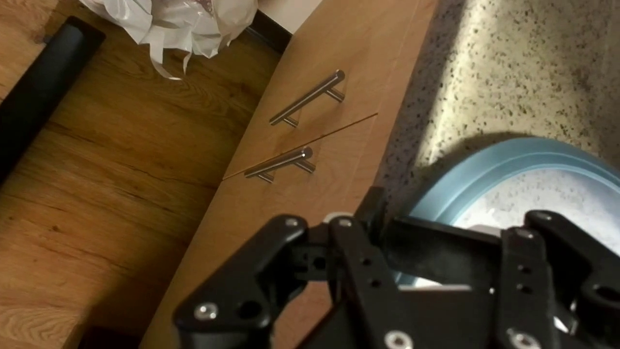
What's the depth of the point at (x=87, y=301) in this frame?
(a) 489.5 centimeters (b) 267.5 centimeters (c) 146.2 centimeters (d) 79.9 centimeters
(d) 79.9 centimeters
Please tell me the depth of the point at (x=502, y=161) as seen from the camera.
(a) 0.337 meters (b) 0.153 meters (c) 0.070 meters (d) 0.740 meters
(b) 0.153 meters
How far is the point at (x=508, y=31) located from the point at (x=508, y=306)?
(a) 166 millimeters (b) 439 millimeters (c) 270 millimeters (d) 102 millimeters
(a) 166 millimeters
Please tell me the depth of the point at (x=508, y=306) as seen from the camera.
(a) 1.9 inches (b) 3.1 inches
(b) 3.1 inches
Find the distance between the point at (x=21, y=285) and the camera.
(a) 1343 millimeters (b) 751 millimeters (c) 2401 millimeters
(b) 751 millimeters
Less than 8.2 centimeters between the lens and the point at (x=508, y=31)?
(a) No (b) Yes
(a) No
